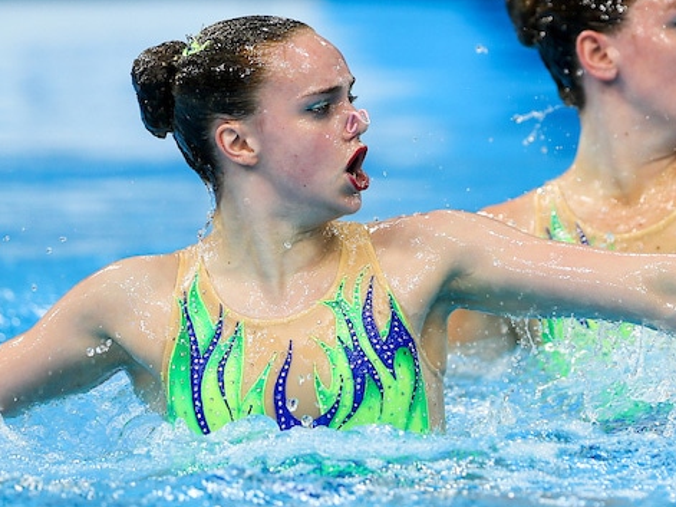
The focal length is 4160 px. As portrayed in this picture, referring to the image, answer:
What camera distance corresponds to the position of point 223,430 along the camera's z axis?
7.38 meters

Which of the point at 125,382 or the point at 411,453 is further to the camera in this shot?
the point at 125,382

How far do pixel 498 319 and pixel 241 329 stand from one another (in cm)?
167

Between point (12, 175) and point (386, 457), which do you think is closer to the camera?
point (386, 457)

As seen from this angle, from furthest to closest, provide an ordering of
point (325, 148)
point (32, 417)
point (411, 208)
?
point (411, 208) → point (32, 417) → point (325, 148)

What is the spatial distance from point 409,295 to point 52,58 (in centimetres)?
1378

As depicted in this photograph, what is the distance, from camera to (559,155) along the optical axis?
15771 mm

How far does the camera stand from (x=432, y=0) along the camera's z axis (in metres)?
26.0

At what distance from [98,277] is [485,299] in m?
0.69

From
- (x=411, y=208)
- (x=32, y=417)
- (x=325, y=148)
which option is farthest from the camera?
(x=411, y=208)

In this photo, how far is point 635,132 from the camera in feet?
29.3

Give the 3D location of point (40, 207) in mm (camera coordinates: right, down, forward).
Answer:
(-982, -152, 13840)

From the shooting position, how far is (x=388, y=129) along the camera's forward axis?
1631 centimetres

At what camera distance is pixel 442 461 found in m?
7.27

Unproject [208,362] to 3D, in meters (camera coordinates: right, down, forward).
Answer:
(-0.23, 0.19, 7.42)

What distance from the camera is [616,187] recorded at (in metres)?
9.04

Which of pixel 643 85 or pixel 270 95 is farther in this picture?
pixel 643 85

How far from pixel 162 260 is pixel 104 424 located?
881 millimetres

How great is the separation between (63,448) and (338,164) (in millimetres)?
1086

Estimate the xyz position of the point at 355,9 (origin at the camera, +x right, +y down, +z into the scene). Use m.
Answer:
(0.10, -1.45, 24.76)

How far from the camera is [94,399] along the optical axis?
29.6 ft

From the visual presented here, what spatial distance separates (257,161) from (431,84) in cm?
1169

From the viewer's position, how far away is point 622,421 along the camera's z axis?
826 cm
